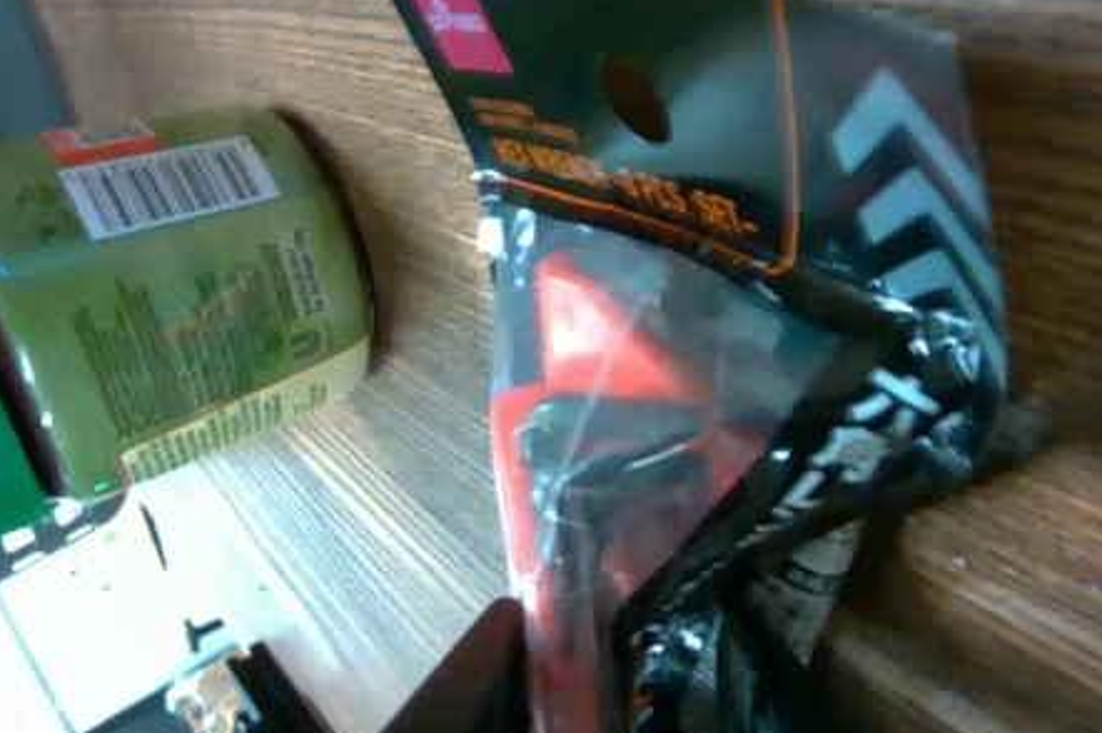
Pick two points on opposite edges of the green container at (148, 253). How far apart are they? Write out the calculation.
True size ≈ 6.0 cm
Edges: (10, 143), (140, 480)
Apparent size = √((140 - 10)² + (480 - 143)²) = 361 px
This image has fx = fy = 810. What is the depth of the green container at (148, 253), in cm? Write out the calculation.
Distance = focal length × true size / apparent size = 810 × 6.0 / 361 = 13.5 cm
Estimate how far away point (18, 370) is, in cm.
12.0
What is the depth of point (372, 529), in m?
0.22
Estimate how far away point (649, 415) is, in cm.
8.2
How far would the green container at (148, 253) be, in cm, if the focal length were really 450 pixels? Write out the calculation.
Distance = focal length × true size / apparent size = 450 × 6.0 / 361 = 7.5 cm
